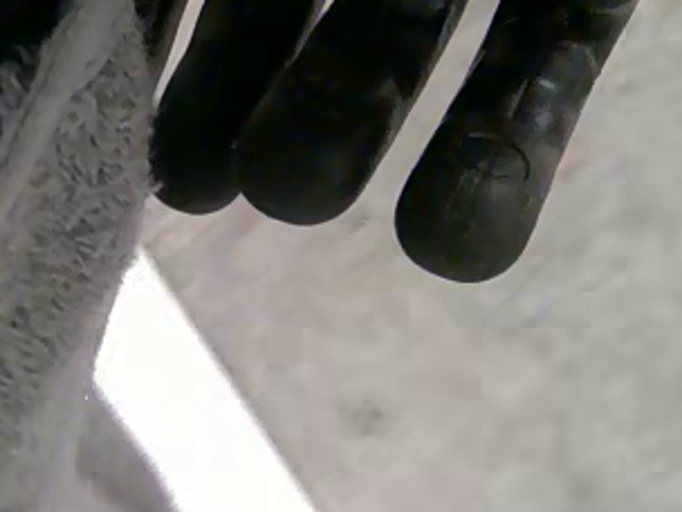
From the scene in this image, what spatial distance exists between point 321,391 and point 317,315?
5.4cm

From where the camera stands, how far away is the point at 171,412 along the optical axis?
56.4 centimetres

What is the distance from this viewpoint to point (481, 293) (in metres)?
0.605

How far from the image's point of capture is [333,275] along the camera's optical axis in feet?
2.092

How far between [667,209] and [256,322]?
0.279 m

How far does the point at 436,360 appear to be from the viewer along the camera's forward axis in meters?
0.611

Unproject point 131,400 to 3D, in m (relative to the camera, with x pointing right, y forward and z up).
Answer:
(-0.129, 0.534, -0.090)

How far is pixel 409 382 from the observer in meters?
0.617

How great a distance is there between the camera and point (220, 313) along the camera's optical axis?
66.3cm

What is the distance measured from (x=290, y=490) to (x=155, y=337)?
0.143 m

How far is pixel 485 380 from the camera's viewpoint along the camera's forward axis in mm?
601

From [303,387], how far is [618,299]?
0.215 meters

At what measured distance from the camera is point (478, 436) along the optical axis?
1.969 ft

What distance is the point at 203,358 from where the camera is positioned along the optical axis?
0.647 metres

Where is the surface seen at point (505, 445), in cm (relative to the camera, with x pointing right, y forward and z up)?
(10.5, 59.4, -12.3)

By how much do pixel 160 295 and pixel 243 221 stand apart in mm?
84

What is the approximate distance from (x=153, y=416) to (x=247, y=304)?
139mm

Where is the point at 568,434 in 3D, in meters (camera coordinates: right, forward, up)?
(0.141, 0.583, -0.113)
